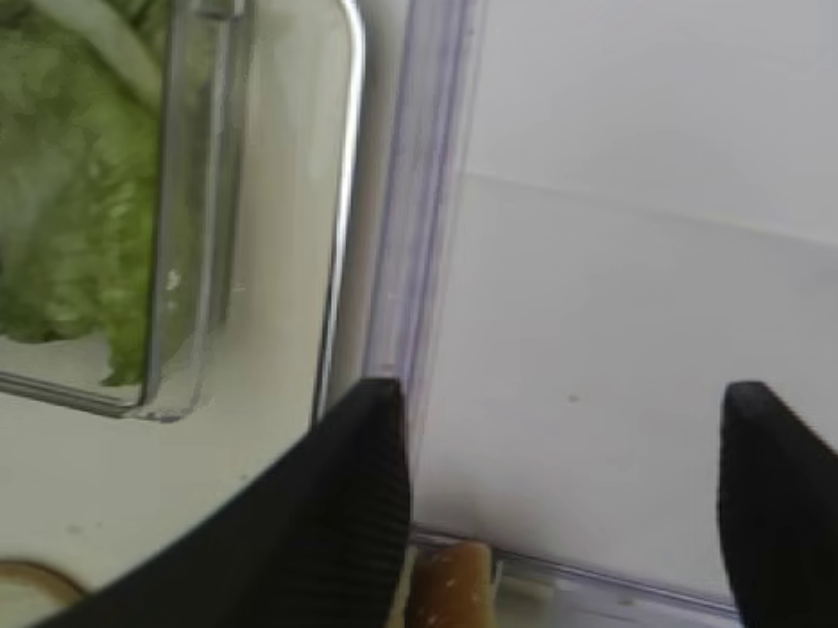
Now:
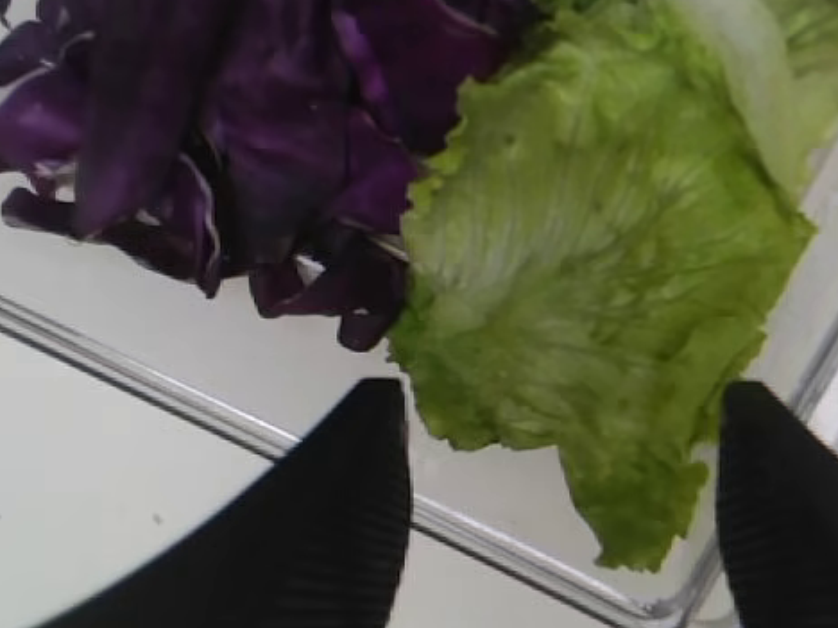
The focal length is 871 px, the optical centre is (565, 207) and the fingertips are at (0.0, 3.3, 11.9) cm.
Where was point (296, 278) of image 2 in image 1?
out of view
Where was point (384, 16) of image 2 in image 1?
out of view
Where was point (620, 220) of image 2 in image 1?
[76, 156]
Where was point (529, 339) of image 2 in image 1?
[51, 254]
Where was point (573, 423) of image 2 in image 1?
[86, 303]
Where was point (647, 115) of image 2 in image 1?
[61, 82]
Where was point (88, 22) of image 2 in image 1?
out of view
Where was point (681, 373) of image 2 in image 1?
[136, 245]
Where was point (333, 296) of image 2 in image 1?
out of view
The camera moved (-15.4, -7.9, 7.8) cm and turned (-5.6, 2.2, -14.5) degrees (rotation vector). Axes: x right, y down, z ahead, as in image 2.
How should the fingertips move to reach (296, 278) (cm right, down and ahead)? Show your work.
Match in image 1: out of view, so can't triangulate
Depth by eye ≈ 19.9 cm
Right of the camera = (x - centre x) * depth / focal length = (296 - 565) * 19.9 / 871 = -6.1 cm
Down from the camera = (y - centre y) * depth / focal length = (278 - 207) * 19.9 / 871 = 1.6 cm
Offset = (right, down, depth) - fingertips = (-6.1, 1.6, 19.9) - (0.0, 3.3, 11.9) = (-6.1, -1.7, 8.0) cm
Is that point where the fingertips would close? no
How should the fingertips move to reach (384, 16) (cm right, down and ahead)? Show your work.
Match in image 1: out of view, so can't triangulate
Depth by eye ≈ 16.8 cm
Right of the camera = (x - centre x) * depth / focal length = (384 - 565) * 16.8 / 871 = -3.5 cm
Down from the camera = (y - centre y) * depth / focal length = (16 - 207) * 16.8 / 871 = -3.7 cm
Offset = (right, down, depth) - fingertips = (-3.5, -3.7, 16.8) - (0.0, 3.3, 11.9) = (-3.5, -7.0, 4.9) cm
Is that point where the fingertips would close? no
